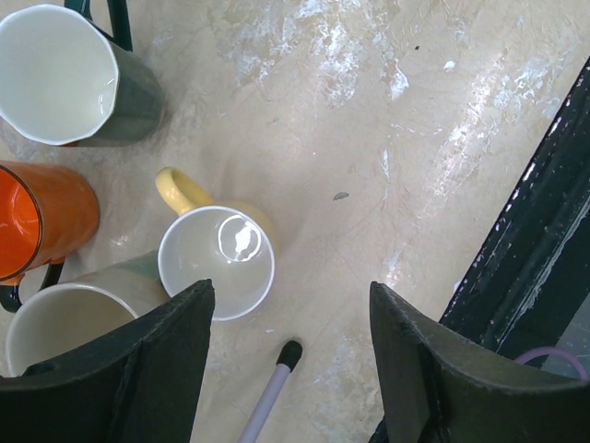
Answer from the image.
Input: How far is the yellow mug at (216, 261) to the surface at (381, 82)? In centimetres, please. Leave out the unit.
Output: 22.1
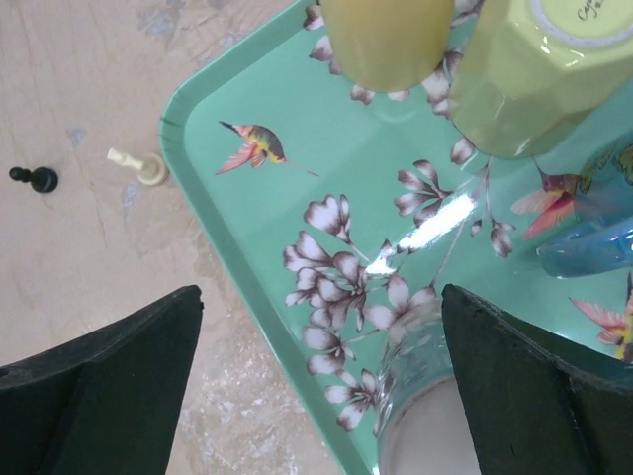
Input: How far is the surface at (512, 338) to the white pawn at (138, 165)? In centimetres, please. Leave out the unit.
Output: 27.0
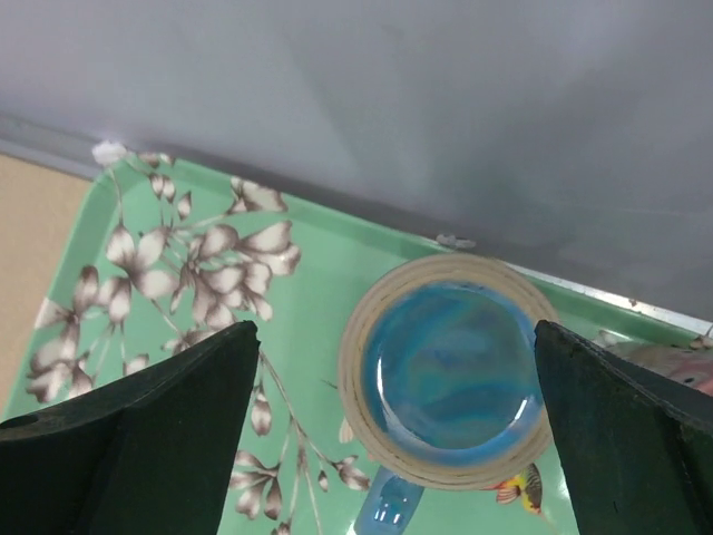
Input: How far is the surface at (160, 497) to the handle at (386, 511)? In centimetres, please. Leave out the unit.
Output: 12.1
